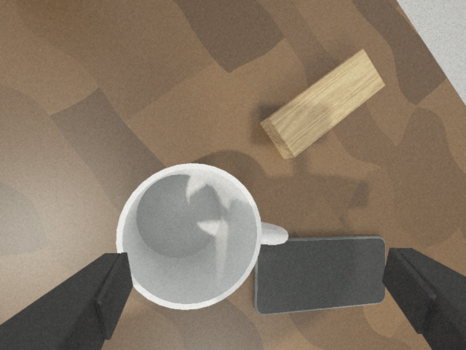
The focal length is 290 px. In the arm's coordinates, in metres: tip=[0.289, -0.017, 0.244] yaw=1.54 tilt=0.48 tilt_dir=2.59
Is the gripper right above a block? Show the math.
Block: at (322, 105)
Going straight down, the gripper lands at: (200, 218)
Error right in the image ≈ 0.122 m
Error up in the image ≈ 0.110 m
Image right, in the arm's axes = (cos(yaw), sin(yaw)) = (cos(1.54), sin(1.54)) = (0.031, 1.000)
Image up, in the arm's axes = (-sin(yaw), cos(yaw)) = (-1.000, 0.031)
Move = error right · image right + error up · image up = 0.122 · (0.031, 1.000) + 0.110 · (-1.000, 0.031) = (-0.106, 0.125) m
Goal = tip + move = (0.289, -0.017) + (-0.106, 0.125) = (0.183, 0.108) m
Distance to move = √((-0.106)² + 0.125²) = 0.164 m
Lined up (within 0.02 m)? 0.164 ≥ 0.02, so no
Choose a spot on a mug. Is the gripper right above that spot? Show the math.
Mug: at (192, 235)
Going straight down, the gripper lands at: (200, 218)
Error right in the image ≈ -0.008 m
Error up in the image ≈ -0.015 m
Image right, in the arm's axes = (cos(yaw), sin(yaw)) = (cos(1.54), sin(1.54)) = (0.031, 1.000)
Image up, in the arm's axes = (-sin(yaw), cos(yaw)) = (-1.000, 0.031)
Move = error right · image right + error up · image up = -0.008 · (0.031, 1.000) + (-0.015) · (-1.000, 0.031) = (0.015, -0.008) m
Goal = tip + move = (0.289, -0.017) + (0.015, -0.008) = (0.304, -0.025) m
Distance to move = √(0.015² + (-0.008)²) = 0.017 m
Lined up (within 0.02 m)? 0.017 < 0.02, so yes
